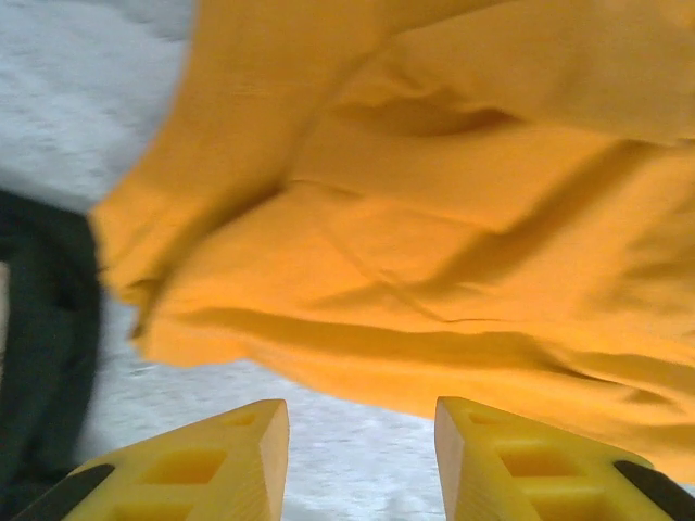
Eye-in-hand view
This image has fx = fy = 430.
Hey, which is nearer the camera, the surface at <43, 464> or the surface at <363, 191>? The surface at <363, 191>.
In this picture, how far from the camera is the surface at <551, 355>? 17.7 cm.
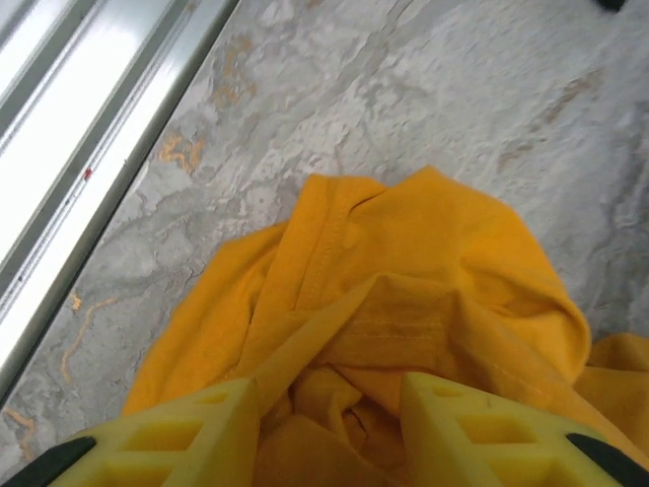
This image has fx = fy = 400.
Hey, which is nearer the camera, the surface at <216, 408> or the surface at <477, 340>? The surface at <216, 408>.
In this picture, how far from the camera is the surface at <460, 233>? 18.7 cm.
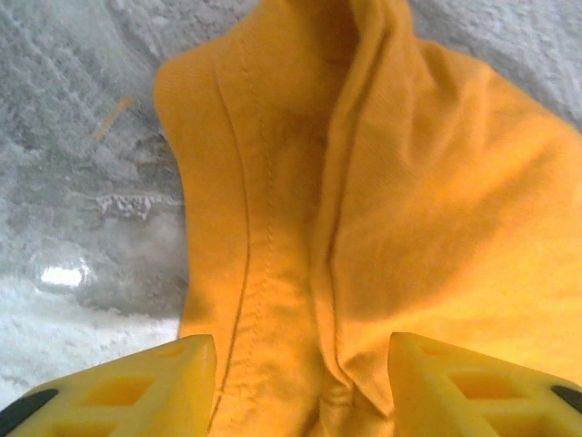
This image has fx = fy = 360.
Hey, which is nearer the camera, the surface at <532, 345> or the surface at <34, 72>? The surface at <34, 72>.
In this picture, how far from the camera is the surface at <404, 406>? 8.1 cm.
